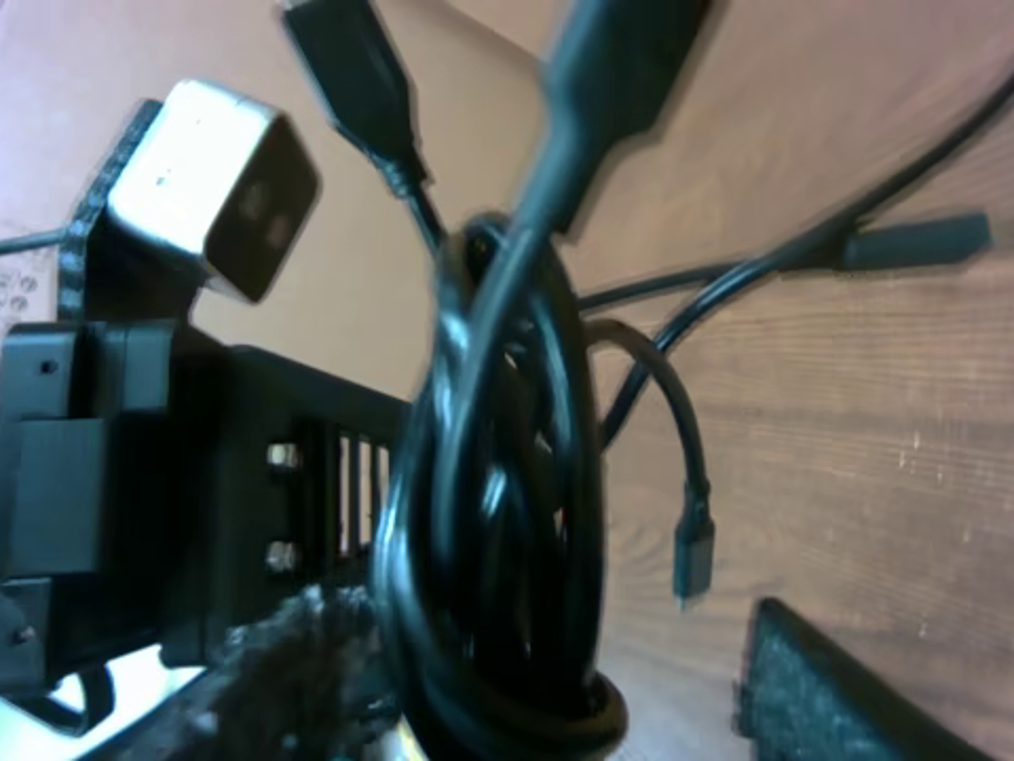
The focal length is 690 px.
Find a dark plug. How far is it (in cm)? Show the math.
Pixel: (381, 130)
Endpoints: (326, 108), (402, 71)
Span in pixels = √((402 − 326)² + (108 − 71)²) = 85 px
Physical span ≈ 1.4 cm
Depth = focal length × physical span ÷ span in pixels = 690 × 1.4 ÷ 85 = 11.4 cm
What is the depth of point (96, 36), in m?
0.793
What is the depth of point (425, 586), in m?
0.080
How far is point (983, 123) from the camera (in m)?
0.317
